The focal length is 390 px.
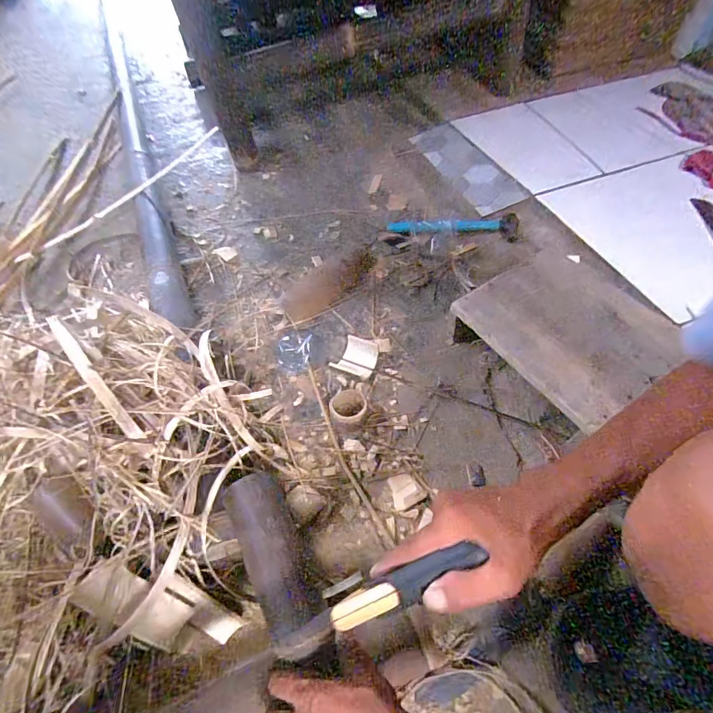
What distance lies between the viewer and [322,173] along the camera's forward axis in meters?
1.052

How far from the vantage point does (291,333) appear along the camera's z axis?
0.717 meters

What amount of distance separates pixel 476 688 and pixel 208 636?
314 mm

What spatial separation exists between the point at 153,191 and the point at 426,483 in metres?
0.996

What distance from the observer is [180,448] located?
51.3 cm

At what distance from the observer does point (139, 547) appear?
17.41 inches

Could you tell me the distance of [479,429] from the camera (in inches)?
23.90

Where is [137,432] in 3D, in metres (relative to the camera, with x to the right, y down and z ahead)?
(-0.260, 0.090, 0.465)

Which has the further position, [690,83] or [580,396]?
[690,83]

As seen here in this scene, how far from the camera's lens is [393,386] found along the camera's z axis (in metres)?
0.672

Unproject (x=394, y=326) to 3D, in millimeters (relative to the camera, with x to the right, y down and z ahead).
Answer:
(73, -58, 749)

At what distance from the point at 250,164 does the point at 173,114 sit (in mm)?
473

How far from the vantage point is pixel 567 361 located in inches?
21.87

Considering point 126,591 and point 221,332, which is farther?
point 221,332

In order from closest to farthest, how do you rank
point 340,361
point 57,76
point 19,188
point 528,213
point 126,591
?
point 126,591
point 340,361
point 528,213
point 19,188
point 57,76

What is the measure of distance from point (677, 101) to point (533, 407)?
2.994ft

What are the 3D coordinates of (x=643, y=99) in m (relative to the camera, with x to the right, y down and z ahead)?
(0.721, -0.646, 0.980)

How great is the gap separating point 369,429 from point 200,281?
0.490 metres

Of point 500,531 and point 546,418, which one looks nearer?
point 500,531

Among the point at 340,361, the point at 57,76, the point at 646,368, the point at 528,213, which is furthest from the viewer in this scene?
the point at 57,76

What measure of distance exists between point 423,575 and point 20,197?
136.8 centimetres

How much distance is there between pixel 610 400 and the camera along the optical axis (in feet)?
1.704

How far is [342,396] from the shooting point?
644mm
